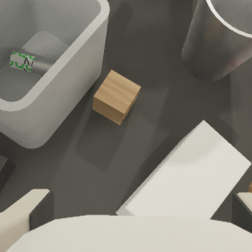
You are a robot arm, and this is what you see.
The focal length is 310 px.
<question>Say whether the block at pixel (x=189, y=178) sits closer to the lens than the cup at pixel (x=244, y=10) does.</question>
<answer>yes</answer>
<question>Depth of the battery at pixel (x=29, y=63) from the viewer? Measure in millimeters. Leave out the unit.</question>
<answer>279</answer>
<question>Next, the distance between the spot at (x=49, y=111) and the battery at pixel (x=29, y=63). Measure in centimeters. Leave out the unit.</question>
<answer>7.0</answer>
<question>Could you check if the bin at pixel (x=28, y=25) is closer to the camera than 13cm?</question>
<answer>no</answer>
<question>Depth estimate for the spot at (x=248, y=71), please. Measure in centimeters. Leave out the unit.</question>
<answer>32.9</answer>
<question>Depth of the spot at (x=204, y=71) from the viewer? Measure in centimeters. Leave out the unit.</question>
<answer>29.7</answer>
